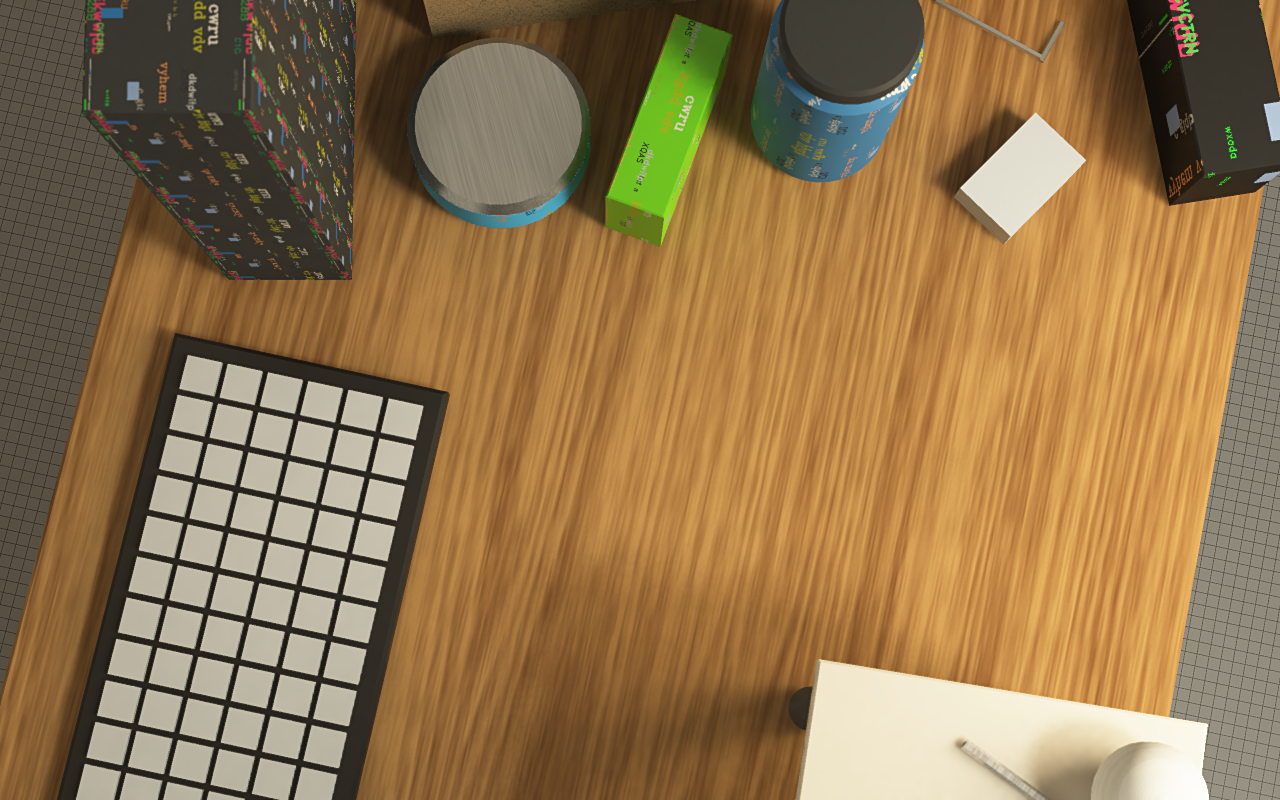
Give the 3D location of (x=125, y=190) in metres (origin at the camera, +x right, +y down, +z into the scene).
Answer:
(-0.435, -0.177, 1.740)

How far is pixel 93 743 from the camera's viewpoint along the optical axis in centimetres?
92.2

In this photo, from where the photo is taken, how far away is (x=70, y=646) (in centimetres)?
94.5

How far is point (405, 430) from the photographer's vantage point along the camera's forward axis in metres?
0.945

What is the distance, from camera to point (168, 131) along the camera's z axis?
0.718 m

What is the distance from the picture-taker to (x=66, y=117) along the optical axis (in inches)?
68.83

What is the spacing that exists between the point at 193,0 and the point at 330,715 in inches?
14.09

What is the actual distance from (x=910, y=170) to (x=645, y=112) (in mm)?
142

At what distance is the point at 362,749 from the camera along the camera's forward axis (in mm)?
928

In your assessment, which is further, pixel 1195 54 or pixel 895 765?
pixel 1195 54

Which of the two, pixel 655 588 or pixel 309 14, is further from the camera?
pixel 655 588

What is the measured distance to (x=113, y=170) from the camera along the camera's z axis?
1742 mm

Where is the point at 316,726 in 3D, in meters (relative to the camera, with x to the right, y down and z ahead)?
(-0.145, 0.147, 0.925)

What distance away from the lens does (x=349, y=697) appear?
0.927 metres

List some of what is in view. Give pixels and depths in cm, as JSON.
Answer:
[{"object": "hex key", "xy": [1003, 36], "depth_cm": 99.3}, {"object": "box", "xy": [667, 130], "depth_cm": 92.3}]

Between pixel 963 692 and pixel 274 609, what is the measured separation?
0.322 metres

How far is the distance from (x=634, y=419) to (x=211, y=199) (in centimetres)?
24.1

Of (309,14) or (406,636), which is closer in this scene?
(309,14)
